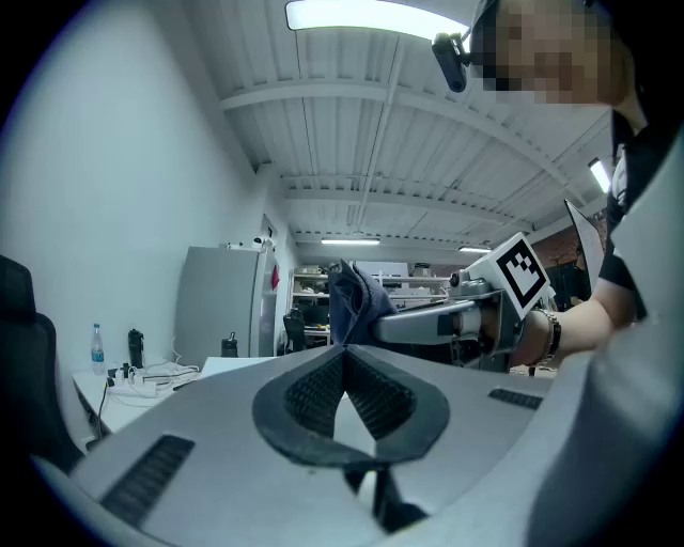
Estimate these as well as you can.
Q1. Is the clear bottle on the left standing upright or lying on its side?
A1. standing upright

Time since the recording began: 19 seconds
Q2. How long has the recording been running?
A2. 19 seconds

Q3. Tell me how much more distant the spot at pixel <298, 315> is than the cloth at <354, 301>.
A3. Estimated 225 cm.

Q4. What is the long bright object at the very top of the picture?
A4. It is a ceiling light.

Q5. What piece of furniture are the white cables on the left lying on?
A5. table

